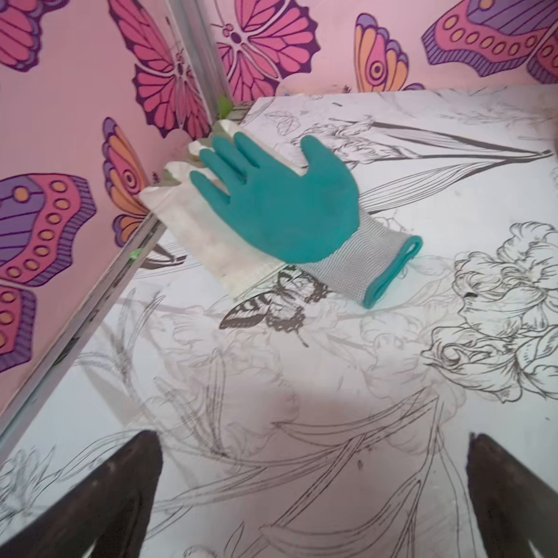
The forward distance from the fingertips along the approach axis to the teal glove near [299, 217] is 17.9 cm.
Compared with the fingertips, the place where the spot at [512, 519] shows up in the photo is lower.
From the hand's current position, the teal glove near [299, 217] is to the left.
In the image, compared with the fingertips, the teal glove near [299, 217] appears higher.
